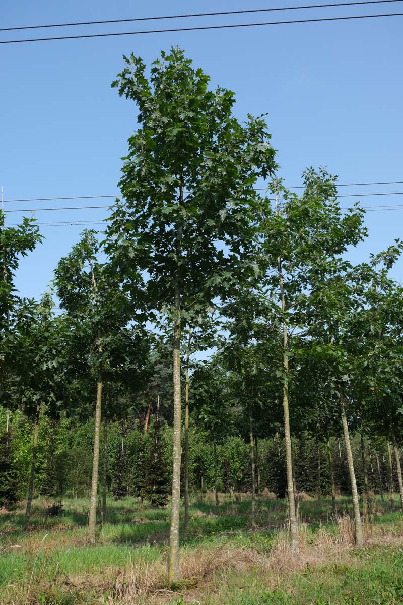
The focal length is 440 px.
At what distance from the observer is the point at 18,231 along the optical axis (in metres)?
9.96

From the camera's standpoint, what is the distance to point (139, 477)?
27.6m

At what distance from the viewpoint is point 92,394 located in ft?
46.8

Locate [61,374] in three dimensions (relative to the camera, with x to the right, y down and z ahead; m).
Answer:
(-3.92, 2.02, 12.37)

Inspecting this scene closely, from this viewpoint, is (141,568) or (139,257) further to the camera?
(139,257)

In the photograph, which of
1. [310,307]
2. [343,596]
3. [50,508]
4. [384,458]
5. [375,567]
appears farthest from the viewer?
[384,458]

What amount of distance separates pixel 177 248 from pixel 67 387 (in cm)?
690

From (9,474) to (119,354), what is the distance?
577 inches

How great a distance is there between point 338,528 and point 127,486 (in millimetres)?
22489

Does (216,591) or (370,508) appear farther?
(370,508)

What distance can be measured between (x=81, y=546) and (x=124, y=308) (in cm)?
615

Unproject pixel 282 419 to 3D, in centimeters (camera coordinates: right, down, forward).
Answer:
(302, 433, 1642)

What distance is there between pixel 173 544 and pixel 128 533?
23.0ft

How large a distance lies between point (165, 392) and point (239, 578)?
1798cm

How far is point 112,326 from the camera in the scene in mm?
12688

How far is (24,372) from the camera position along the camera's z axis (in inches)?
403

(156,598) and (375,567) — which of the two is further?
(375,567)

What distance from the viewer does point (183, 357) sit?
50.5 ft

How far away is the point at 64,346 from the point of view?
12.1m

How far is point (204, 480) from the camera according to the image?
32.9 metres

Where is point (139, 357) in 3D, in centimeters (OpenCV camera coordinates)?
(-169, 150, 1204)

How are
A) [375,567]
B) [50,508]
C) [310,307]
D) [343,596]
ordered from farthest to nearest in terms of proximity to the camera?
[50,508] > [310,307] > [375,567] > [343,596]

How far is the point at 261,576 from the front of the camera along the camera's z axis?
23.1ft
